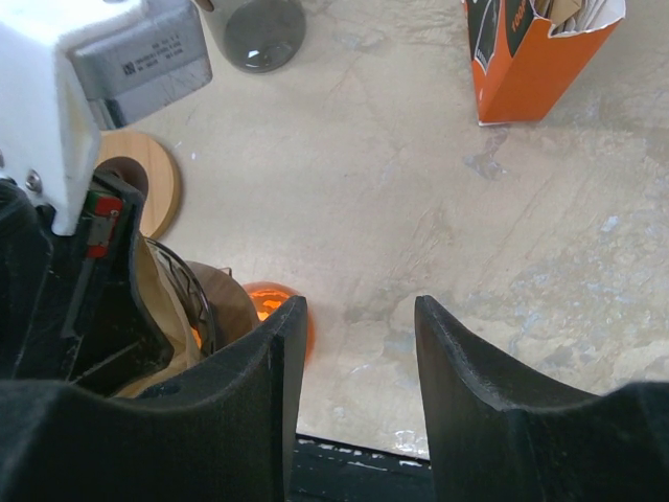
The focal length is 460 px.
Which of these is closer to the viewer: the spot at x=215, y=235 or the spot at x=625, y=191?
I'd say the spot at x=625, y=191.

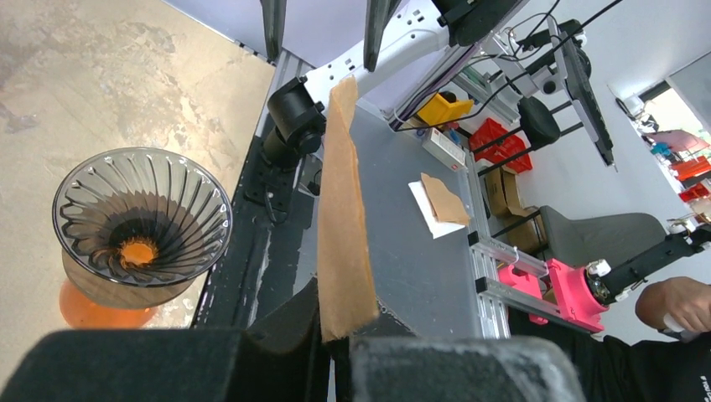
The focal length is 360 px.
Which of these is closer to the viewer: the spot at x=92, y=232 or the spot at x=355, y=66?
I'd say the spot at x=92, y=232.

